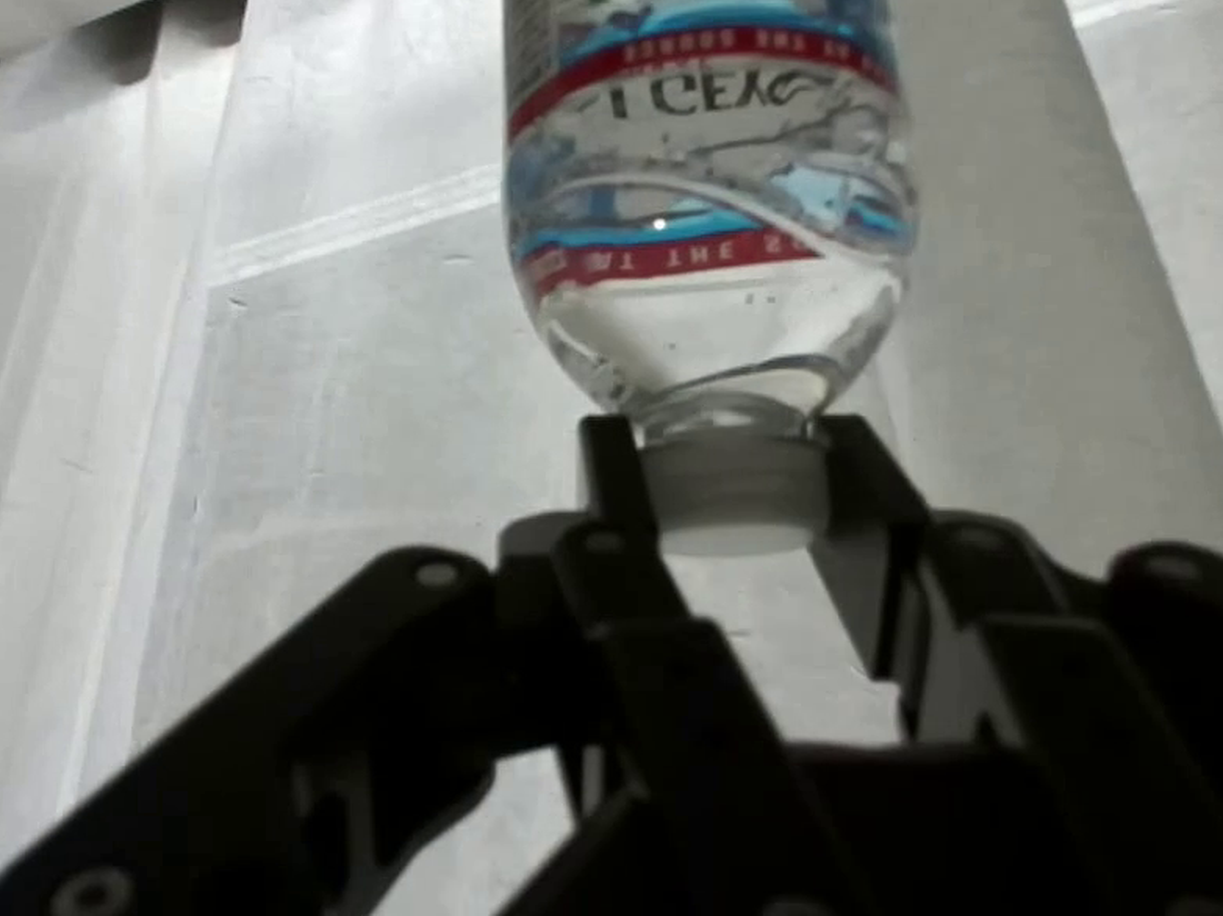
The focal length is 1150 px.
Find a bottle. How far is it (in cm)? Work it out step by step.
Location: (710, 191)
Edges: (505, 172), (905, 167)
Size in pixels = √((905 − 505)² + (172 − 167)²) = 400 px
True size ≈ 5.7 cm
Depth = focal length × true size / size in pixels = 1150 × 5.7 / 400 = 16.4 cm
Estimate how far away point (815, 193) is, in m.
0.16
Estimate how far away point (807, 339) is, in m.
0.16
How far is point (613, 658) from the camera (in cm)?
9.9
